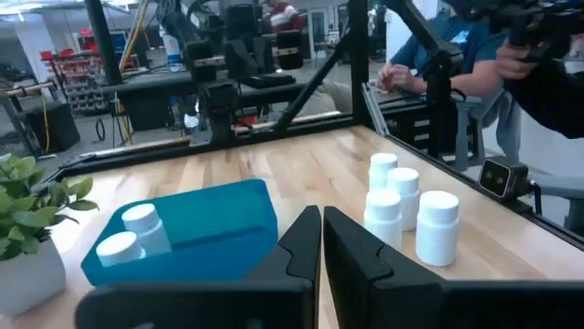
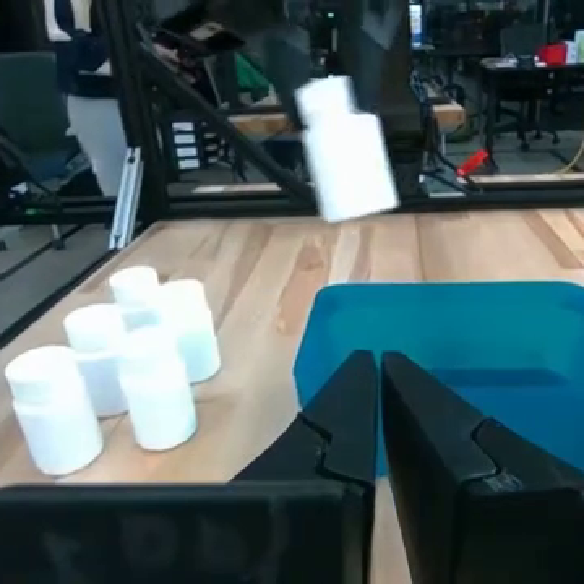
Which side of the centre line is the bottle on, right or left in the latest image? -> Left
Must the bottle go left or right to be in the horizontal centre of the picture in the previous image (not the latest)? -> Left
